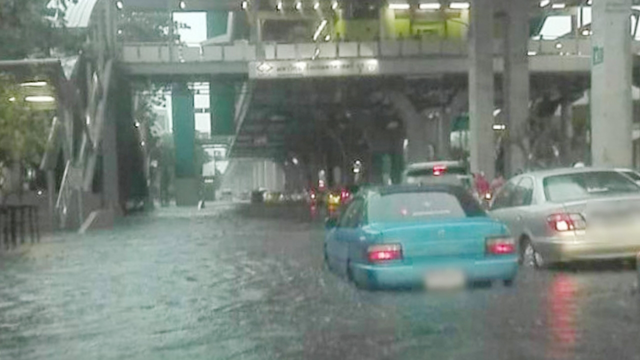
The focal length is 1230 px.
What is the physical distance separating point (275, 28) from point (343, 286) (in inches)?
2313

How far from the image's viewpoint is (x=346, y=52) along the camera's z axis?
56.8 m

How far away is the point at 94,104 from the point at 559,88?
2700 centimetres

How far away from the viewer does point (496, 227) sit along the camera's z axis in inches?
548

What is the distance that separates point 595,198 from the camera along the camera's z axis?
55.1 ft

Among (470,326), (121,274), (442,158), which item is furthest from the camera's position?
(442,158)

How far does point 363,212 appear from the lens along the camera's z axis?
14789mm

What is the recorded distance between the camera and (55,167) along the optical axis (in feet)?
160

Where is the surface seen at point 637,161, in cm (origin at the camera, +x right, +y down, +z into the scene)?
(1857, -110, 7162)

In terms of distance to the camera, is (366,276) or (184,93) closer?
(366,276)

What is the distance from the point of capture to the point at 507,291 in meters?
14.4

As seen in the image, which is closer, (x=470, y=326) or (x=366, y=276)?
(x=470, y=326)

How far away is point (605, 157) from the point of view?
28906 mm

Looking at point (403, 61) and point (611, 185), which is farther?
point (403, 61)

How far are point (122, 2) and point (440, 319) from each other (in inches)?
2561

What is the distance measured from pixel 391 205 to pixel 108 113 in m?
49.3

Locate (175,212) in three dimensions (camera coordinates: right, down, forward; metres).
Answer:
(-8.82, 2.00, 74.94)

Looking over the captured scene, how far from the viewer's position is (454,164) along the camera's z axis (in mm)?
37281

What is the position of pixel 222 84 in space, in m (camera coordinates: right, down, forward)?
(-5.42, -5.28, 67.94)

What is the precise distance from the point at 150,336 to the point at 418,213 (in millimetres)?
3819

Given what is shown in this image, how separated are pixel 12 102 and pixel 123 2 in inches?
1660

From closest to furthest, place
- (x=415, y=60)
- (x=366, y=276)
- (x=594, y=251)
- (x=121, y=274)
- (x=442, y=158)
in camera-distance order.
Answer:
(x=366, y=276) → (x=594, y=251) → (x=121, y=274) → (x=415, y=60) → (x=442, y=158)

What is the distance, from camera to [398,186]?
50.2 ft
